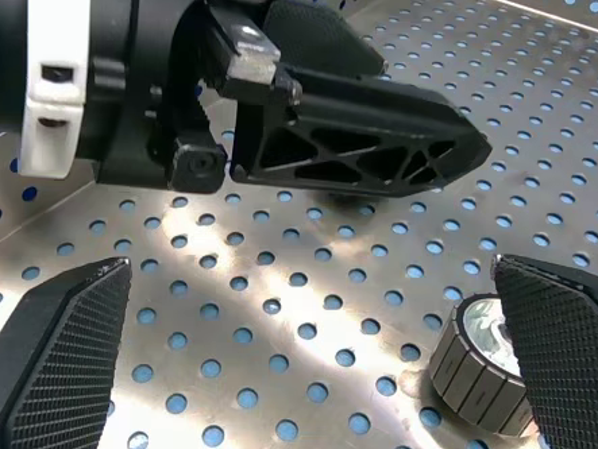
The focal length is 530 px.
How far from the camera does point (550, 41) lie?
362mm

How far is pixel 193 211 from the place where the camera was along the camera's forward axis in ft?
0.775

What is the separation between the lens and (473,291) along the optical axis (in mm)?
220

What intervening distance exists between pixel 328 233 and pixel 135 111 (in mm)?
137

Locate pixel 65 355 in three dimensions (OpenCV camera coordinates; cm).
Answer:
(-3.1, 1.8, 7.0)

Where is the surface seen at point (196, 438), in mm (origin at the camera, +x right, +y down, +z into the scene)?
(-33, 69, 170)

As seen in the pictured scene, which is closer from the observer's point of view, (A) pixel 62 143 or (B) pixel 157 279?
(A) pixel 62 143

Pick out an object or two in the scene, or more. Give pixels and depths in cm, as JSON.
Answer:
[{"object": "roller", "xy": [475, 355], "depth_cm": 16.2}]

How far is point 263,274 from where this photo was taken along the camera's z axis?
21.6 cm

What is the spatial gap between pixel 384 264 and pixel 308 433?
79 mm

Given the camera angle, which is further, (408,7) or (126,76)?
(408,7)

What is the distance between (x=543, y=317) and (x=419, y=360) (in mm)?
112

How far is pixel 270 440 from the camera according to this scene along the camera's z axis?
6.80 inches

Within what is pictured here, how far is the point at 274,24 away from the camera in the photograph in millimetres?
151

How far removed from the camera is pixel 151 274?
211mm

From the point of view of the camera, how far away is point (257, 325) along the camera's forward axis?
20.0cm

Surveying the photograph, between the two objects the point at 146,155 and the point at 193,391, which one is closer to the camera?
the point at 146,155

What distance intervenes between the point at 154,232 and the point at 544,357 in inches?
6.70
